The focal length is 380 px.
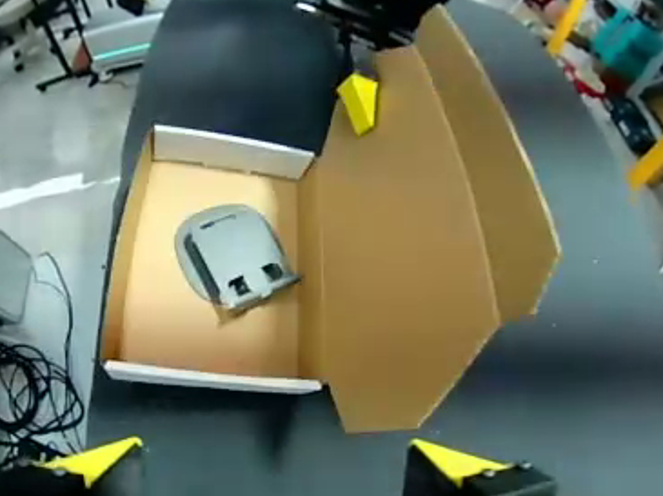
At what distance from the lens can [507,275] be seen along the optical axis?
0.412 feet

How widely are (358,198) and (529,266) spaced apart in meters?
0.150

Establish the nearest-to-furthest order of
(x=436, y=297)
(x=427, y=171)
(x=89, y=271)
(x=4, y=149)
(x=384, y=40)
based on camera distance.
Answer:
1. (x=436, y=297)
2. (x=427, y=171)
3. (x=384, y=40)
4. (x=89, y=271)
5. (x=4, y=149)

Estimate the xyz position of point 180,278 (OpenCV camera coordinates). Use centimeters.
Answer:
(-11.6, 2.2, 27.7)

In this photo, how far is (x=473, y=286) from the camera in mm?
143

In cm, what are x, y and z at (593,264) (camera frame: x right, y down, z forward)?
(31.5, 0.6, 37.8)

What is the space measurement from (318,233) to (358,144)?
3.02 inches

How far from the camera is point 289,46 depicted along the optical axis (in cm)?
46.6

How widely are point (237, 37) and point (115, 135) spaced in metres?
1.108

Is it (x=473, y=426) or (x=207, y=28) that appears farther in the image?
(x=207, y=28)

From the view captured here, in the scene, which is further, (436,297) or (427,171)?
(427,171)

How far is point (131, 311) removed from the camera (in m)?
0.252

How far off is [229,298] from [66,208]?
1228 millimetres

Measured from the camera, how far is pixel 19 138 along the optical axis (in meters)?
1.265

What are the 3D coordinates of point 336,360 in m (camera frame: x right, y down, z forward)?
(0.004, 0.070, 0.232)

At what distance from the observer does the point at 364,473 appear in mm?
251

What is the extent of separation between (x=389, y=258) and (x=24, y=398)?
107.2cm

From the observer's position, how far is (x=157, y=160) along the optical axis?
311 mm

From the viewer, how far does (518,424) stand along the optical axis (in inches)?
11.17

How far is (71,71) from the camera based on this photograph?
142.2 centimetres

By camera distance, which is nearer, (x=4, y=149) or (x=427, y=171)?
(x=427, y=171)

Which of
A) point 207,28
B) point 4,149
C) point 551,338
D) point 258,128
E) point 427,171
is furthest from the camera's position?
point 4,149

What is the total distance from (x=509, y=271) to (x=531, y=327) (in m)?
0.250
